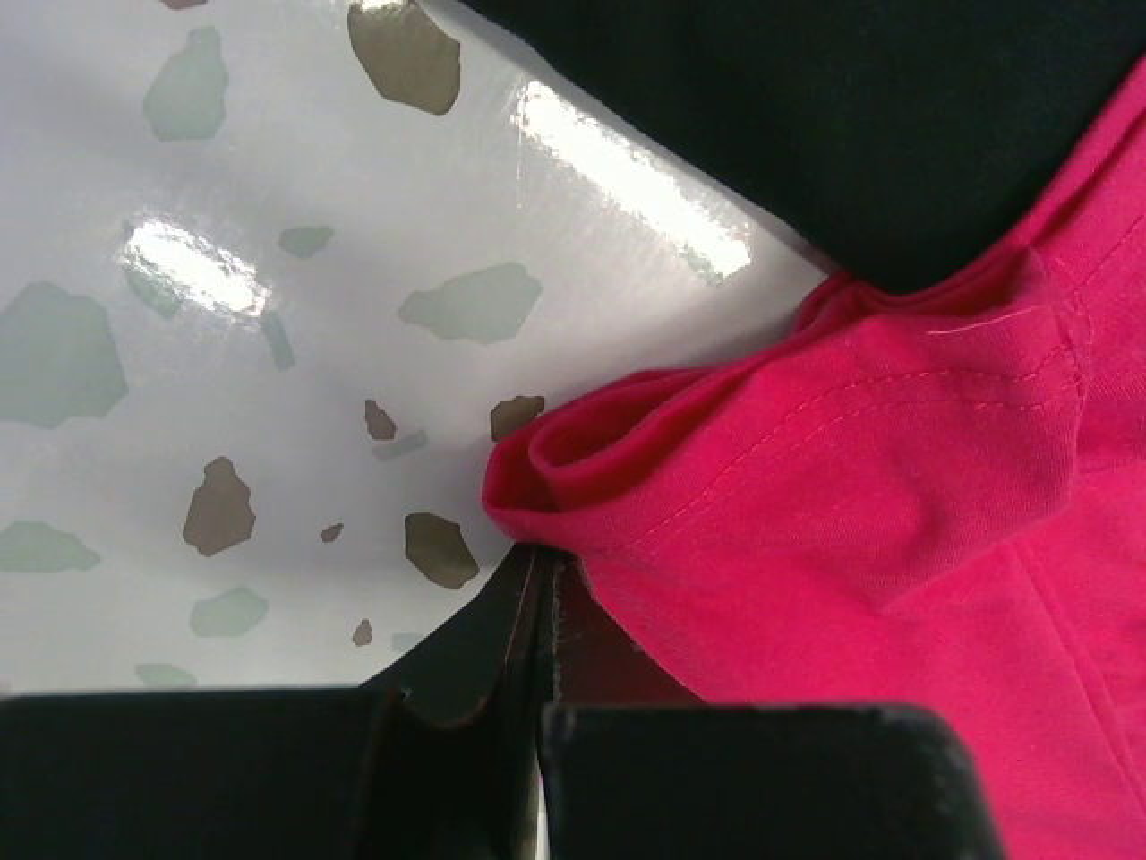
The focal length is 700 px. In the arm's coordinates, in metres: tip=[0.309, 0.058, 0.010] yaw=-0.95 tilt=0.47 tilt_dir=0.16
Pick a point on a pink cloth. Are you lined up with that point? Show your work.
Pink cloth: at (889, 506)
Going straight down, the gripper lands at: (543, 543)
Offset right in the picture ≈ 0.068 m
Offset up in the picture ≈ 0.013 m
Picture right, in the arm's axes = (cos(yaw), sin(yaw)) = (cos(-0.95), sin(-0.95)) = (0.582, -0.813)
Picture up, in the arm's axes = (-sin(yaw), cos(yaw)) = (0.813, 0.582)
Move = offset right * picture right + offset up * picture up = 0.068 * (0.582, -0.813) + 0.013 * (0.813, 0.582) = (0.050, -0.048) m
Goal = tip + move = (0.309, 0.058) + (0.050, -0.048) = (0.359, 0.010) m
Distance to move = sqrt(0.050^2 + (-0.048)^2) = 0.069 m
Lined up (within 0.02 m)? 0.069 >= 0.02, so no
